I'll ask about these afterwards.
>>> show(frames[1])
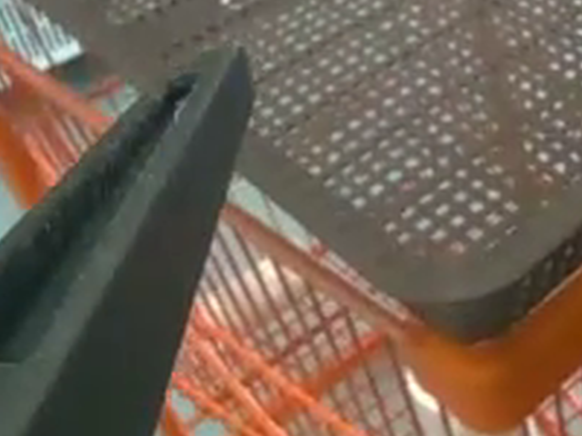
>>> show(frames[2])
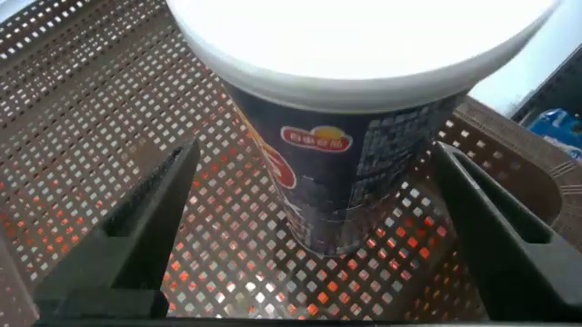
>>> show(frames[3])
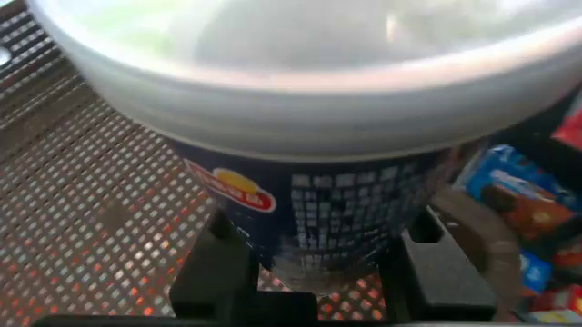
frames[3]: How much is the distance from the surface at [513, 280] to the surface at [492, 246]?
2.1cm.

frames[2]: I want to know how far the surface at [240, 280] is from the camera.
23.1cm.

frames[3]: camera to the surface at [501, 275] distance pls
17.3cm.

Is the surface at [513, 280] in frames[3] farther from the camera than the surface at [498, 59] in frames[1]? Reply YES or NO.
NO.

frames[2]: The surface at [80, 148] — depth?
28.9cm.

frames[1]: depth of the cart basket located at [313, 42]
53.3cm.

